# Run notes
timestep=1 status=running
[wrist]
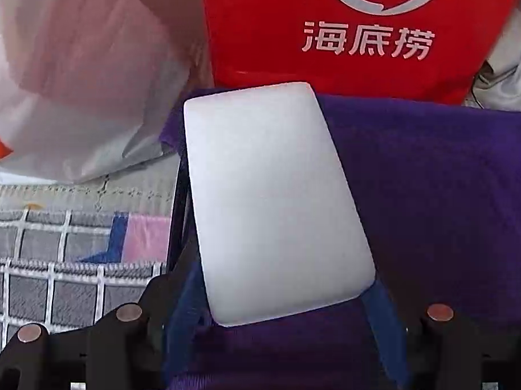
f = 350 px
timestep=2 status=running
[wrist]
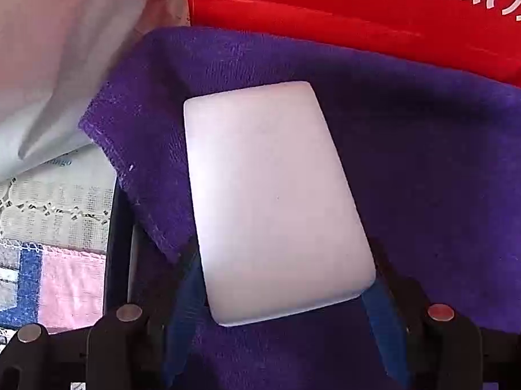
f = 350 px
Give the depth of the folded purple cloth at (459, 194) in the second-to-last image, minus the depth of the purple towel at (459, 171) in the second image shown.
0.094 m.

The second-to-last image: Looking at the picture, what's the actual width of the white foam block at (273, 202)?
Around 0.048 m.

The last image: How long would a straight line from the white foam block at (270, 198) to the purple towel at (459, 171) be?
Around 0.119 m.

